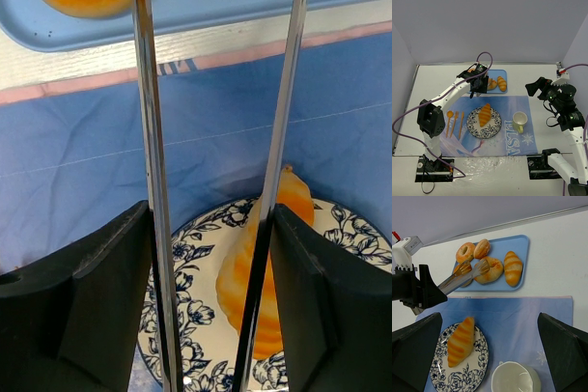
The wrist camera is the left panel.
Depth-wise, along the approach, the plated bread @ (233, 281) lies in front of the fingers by 0.02 meters.
